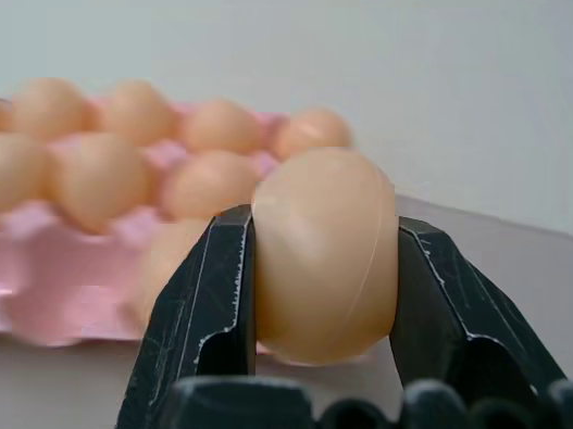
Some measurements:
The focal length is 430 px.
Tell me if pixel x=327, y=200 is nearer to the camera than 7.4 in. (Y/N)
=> Y
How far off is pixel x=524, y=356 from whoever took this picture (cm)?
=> 6.3
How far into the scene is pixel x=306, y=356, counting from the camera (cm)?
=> 8.8
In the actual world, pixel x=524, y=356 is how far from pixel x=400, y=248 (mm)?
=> 28
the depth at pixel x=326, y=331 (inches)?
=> 3.3
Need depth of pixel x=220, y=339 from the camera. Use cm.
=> 6.1
